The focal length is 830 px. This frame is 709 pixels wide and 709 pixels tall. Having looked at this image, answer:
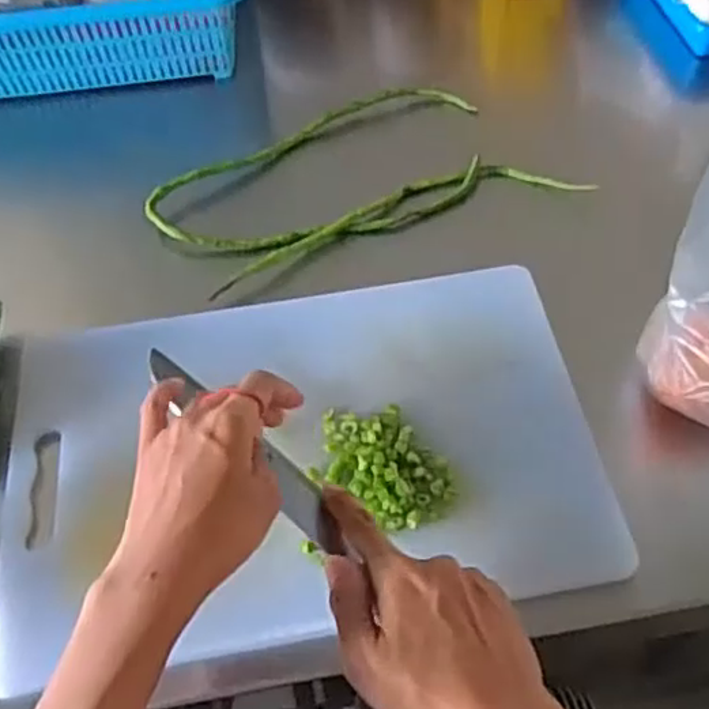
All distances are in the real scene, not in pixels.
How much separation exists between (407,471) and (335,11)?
598mm

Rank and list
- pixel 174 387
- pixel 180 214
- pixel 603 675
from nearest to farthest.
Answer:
pixel 174 387, pixel 180 214, pixel 603 675

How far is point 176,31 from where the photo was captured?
2.282 feet

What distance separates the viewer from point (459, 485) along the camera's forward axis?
0.490 m

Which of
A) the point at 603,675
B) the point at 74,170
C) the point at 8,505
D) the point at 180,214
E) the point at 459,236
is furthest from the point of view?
the point at 603,675

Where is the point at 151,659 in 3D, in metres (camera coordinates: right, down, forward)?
(-0.083, 0.124, 0.355)

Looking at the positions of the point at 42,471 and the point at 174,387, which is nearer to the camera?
the point at 174,387

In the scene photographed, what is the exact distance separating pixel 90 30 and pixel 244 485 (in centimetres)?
47.5

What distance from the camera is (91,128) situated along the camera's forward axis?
2.469 ft

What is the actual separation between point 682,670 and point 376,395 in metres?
0.812

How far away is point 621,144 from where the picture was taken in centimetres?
82.0

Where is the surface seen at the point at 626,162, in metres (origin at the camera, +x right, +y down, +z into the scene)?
(0.275, -0.194, 0.813)

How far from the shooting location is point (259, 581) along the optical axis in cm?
48.0

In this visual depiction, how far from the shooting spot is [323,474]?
1.632 feet

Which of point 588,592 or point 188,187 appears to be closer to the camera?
point 588,592

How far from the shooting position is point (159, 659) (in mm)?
359

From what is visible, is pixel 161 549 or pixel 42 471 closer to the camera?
pixel 161 549

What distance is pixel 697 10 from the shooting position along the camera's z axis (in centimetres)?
70.0

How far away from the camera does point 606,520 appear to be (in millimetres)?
474

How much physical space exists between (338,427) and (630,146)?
0.485 m

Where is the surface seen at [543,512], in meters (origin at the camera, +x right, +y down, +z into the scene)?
(0.108, 0.089, 0.475)

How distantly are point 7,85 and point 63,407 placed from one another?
335 millimetres

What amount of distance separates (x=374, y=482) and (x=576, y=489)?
0.381 feet
